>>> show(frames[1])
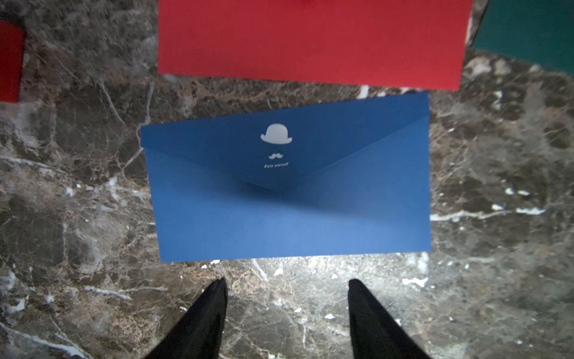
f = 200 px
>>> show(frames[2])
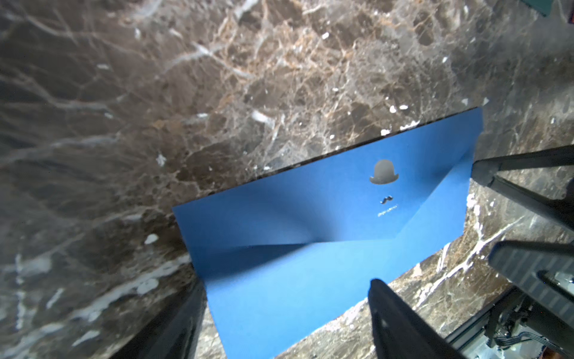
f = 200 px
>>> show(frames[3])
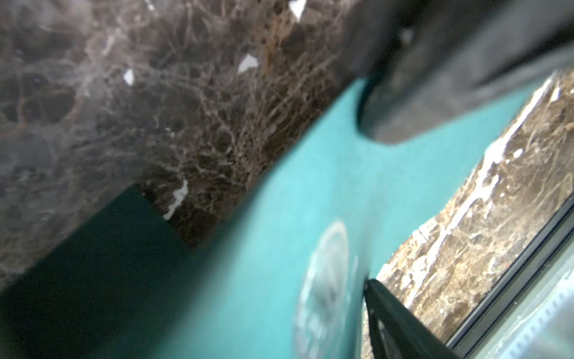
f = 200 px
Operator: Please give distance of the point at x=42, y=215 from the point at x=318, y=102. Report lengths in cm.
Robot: 11.1
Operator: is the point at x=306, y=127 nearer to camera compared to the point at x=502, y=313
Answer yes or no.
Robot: Yes
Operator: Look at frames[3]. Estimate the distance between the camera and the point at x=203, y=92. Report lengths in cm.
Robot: 7.6
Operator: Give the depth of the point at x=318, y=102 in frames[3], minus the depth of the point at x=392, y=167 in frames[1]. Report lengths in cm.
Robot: -5.9
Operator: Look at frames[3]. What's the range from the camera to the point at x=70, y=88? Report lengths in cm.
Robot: 6.5
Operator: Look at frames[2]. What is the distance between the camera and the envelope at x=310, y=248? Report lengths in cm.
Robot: 11.8
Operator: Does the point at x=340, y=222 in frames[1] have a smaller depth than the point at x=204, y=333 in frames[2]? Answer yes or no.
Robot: No
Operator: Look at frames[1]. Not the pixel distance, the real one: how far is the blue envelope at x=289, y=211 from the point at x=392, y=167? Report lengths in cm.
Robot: 8.2
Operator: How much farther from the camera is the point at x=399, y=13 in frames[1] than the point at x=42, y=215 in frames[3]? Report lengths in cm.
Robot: 6.6
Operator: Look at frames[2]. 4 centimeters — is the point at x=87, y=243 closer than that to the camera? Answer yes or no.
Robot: No
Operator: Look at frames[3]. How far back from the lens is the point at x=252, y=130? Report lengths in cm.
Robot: 8.5
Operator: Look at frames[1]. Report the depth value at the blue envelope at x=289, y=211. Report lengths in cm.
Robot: 16.0
